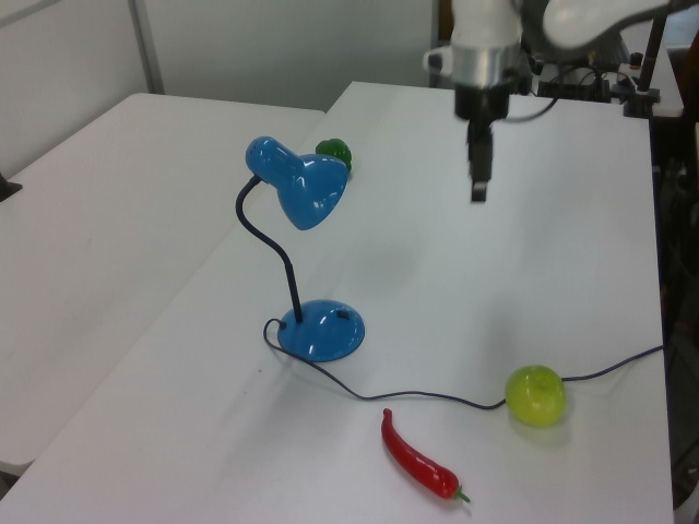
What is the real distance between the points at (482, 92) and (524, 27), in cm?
16.1
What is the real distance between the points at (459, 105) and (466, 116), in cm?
1.8
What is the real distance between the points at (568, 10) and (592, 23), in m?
0.031
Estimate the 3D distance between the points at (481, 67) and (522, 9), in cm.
10.8
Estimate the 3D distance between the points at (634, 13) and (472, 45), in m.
0.192
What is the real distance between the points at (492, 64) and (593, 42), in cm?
13.9
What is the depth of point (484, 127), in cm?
89.9
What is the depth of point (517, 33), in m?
0.843
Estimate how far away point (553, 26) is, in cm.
72.7
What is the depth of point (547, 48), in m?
0.749
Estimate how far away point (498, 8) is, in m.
0.807
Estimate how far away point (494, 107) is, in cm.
88.6
